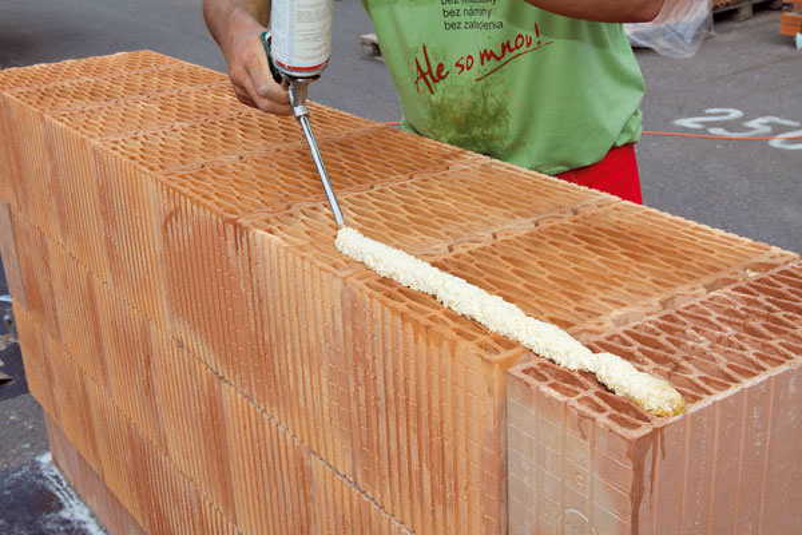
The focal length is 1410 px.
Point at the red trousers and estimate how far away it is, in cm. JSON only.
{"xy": [611, 174], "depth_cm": 215.3}
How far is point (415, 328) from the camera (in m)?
1.50
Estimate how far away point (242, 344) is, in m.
1.76
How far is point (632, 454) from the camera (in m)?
1.33
